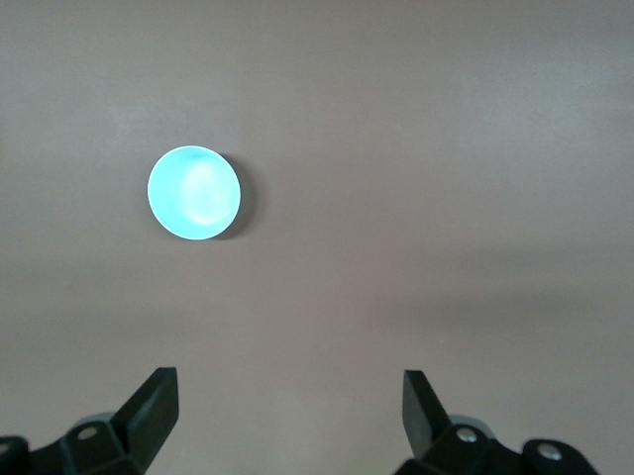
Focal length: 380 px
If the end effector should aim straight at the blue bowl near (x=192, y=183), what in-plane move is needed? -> Left: 15.9 cm and up: 9.3 cm
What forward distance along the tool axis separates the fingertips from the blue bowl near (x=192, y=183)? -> 37.4 cm
